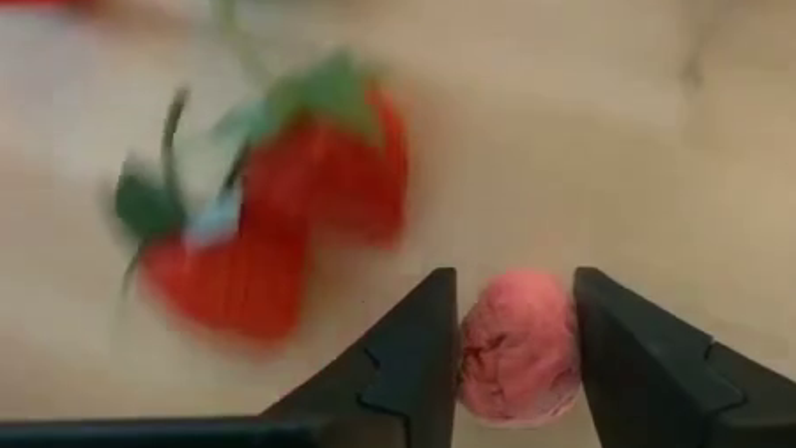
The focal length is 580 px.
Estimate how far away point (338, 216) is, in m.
0.11
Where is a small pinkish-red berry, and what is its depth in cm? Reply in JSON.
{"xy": [517, 347], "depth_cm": 9.8}
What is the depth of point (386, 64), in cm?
12.8
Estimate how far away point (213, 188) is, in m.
0.11
